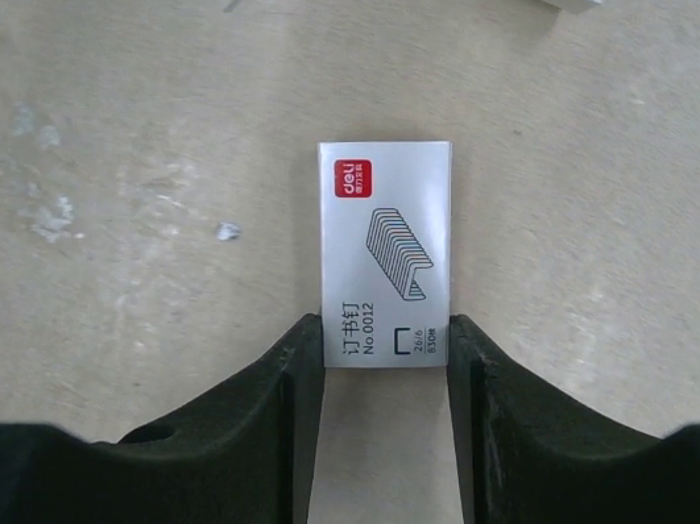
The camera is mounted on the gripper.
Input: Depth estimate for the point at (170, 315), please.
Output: 156 millimeters.
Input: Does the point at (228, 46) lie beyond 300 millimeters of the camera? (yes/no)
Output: No.
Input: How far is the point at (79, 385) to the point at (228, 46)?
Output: 99 millimeters.
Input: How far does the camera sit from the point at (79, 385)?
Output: 161 millimeters.
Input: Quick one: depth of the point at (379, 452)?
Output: 158 millimeters.
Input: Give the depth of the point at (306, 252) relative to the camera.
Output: 152 millimeters.
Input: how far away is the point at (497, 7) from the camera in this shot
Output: 141 millimeters.
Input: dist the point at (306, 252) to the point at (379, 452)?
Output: 59 millimeters.
